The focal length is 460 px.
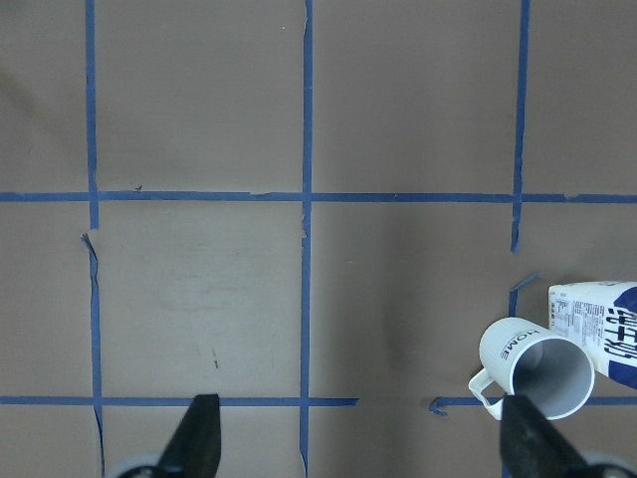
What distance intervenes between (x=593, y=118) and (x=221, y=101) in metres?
0.42

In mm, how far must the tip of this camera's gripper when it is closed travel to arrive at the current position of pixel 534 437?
59

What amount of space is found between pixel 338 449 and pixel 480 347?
0.20 m

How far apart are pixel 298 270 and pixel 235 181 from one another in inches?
4.83

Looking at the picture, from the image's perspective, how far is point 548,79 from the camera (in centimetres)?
51.8

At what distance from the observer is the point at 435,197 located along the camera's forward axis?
20.65 inches

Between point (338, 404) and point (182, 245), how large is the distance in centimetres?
25.7

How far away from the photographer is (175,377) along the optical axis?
1.748ft

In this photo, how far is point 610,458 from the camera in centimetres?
54.8

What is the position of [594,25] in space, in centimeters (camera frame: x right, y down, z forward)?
(30.6, -24.1, 51.4)

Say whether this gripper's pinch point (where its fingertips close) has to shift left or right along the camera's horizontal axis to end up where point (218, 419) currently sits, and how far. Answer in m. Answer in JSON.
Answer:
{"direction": "left", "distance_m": 0.044}

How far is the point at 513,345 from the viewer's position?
18.12 inches

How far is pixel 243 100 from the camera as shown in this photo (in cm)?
51.4

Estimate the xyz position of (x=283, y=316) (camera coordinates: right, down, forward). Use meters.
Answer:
(-0.044, 0.086, 0.530)

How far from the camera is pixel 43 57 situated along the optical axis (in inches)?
19.99

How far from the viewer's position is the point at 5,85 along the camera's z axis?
0.51 metres

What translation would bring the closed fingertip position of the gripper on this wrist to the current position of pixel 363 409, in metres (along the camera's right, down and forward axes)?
(0.037, 0.139, 0.378)

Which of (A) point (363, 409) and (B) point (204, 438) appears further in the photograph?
(A) point (363, 409)

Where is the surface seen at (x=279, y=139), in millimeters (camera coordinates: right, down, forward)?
(-47, -113, 518)

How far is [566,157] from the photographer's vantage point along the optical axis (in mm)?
524

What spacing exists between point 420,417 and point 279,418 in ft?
0.54

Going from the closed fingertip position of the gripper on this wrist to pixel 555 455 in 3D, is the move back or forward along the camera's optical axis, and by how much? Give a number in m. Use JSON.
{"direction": "back", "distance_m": 0.049}

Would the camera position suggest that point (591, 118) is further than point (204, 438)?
Yes

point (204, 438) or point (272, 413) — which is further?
point (272, 413)

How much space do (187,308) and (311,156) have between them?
222 millimetres
